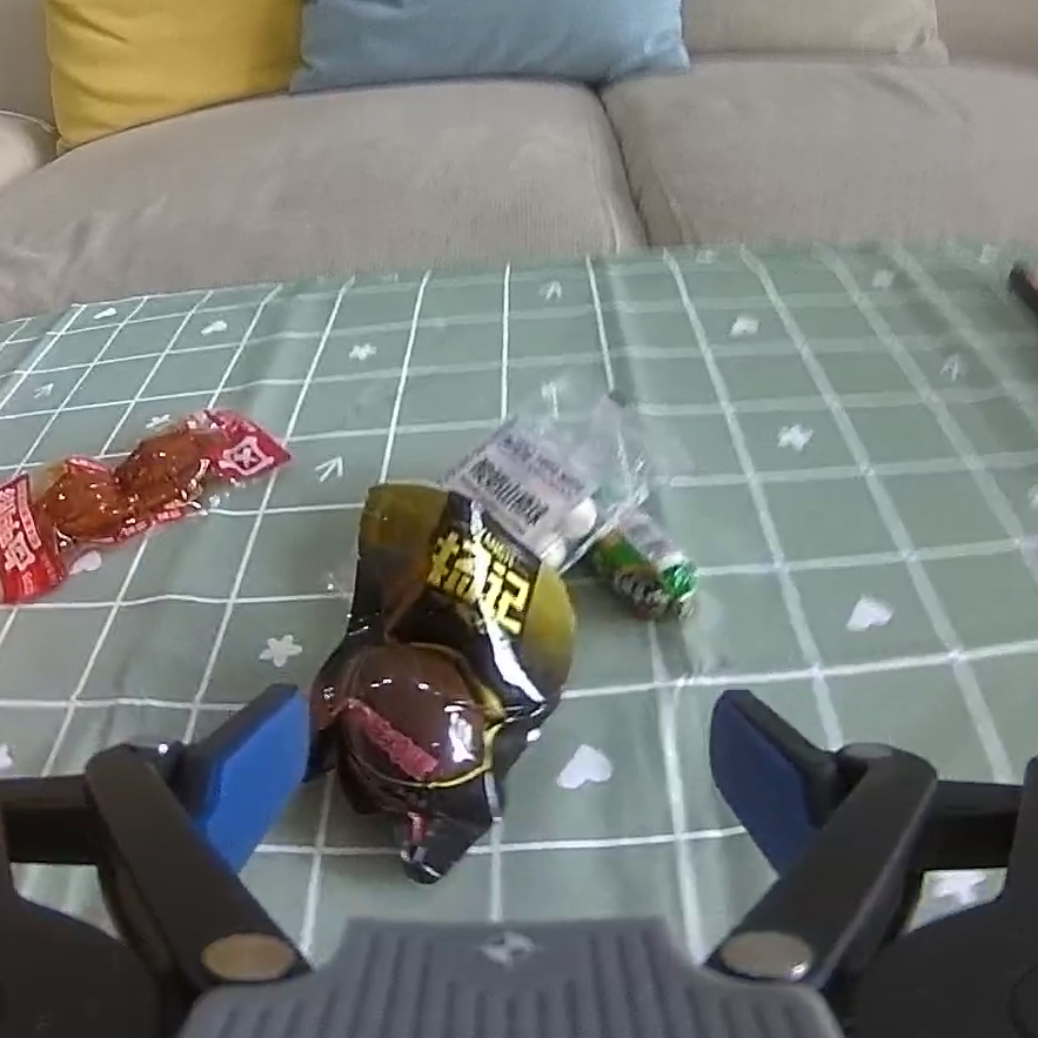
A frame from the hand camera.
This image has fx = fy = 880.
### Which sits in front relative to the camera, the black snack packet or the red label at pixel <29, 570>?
black snack packet

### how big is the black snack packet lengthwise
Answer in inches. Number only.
3.4

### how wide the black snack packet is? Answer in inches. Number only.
2.4

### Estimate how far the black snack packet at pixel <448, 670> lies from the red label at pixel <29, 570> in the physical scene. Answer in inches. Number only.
7.7

